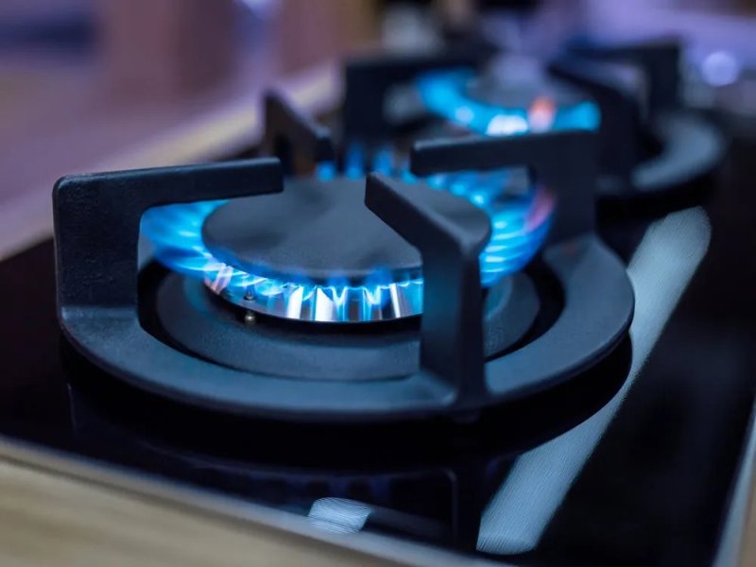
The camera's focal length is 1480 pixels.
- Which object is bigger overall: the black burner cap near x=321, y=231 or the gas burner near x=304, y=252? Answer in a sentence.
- It's the gas burner.
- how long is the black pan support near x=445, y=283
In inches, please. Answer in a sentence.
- I'd guess 7.8 in.
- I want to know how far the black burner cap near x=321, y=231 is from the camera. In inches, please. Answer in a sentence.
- It's about 21.8 in away.
